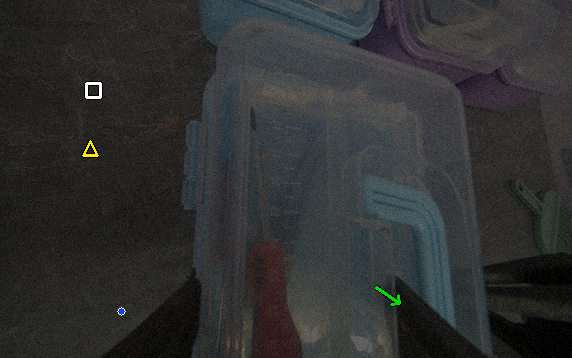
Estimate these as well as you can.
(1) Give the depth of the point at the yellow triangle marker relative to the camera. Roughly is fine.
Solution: approximately 16 centimeters
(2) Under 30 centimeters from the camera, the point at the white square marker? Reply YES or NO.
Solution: YES
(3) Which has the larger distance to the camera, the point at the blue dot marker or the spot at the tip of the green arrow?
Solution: the point at the blue dot marker
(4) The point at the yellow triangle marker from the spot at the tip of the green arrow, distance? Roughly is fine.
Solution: approximately 22 centimeters
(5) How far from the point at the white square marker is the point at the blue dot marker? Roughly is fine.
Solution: approximately 16 centimeters
